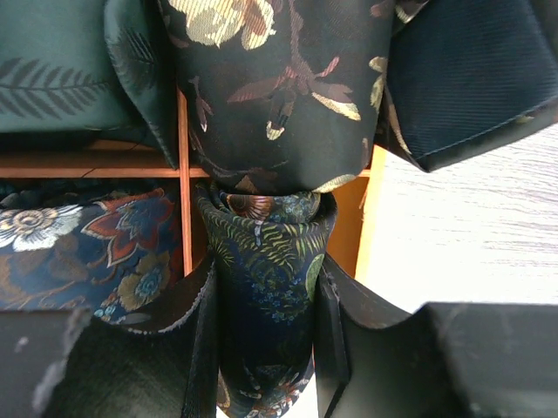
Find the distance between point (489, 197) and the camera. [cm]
Point (489, 197) sits about 24.6cm away.
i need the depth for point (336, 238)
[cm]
Point (336, 238) sits about 18.5cm away.
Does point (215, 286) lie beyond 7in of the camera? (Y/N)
N
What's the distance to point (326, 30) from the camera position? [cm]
The depth is 9.8cm.
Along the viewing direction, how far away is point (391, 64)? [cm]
About 13.5cm from the camera.
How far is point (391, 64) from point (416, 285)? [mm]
approx 175mm
